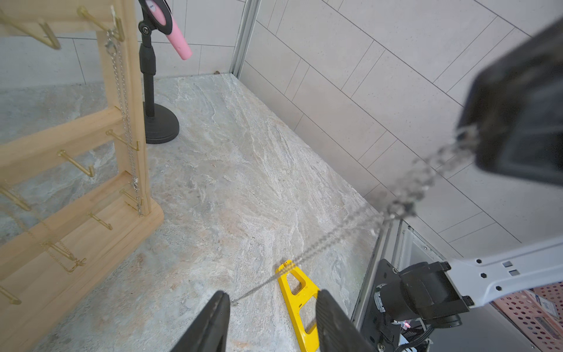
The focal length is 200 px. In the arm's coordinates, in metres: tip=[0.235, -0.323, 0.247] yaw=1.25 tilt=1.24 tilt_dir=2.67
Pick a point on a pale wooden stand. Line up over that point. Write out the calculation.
Pale wooden stand: at (49, 291)
Going straight down, the gripper lands at: (201, 347)
Offset right in the image ≈ -0.180 m
Offset up in the image ≈ 0.039 m
Image right, in the arm's axes = (cos(yaw), sin(yaw)) = (cos(1.25), sin(1.25)) = (0.315, 0.949)
Image up, in the arm's axes = (-sin(yaw), cos(yaw)) = (-0.949, 0.315)
Move = offset right × image right + offset up × image up = -0.180 × (0.315, 0.949) + 0.039 × (-0.949, 0.315) = (-0.094, -0.159) m
Target = tip + move = (0.235, -0.323) + (-0.094, -0.159) = (0.141, -0.482) m
Length of the move = √((-0.094)² + (-0.159)²) = 0.185 m
Lined up already (within 0.02 m)? 0.185 ≥ 0.02, so no
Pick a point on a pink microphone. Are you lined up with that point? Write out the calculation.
Pink microphone: at (174, 35)
Going straight down, the gripper lands at: (201, 347)
Offset right in the image ≈ -0.154 m
Offset up in the image ≈ 0.349 m
Image right, in the arm's axes = (cos(yaw), sin(yaw)) = (cos(1.25), sin(1.25)) = (0.315, 0.949)
Image up, in the arm's axes = (-sin(yaw), cos(yaw)) = (-0.949, 0.315)
Move = offset right × image right + offset up × image up = -0.154 × (0.315, 0.949) + 0.349 × (-0.949, 0.315) = (-0.380, -0.036) m
Target = tip + move = (0.235, -0.323) + (-0.380, -0.036) = (-0.145, -0.359) m
Length of the move = √((-0.380)² + (-0.036)²) = 0.382 m
Lined up (within 0.02 m)? 0.382 ≥ 0.02, so no
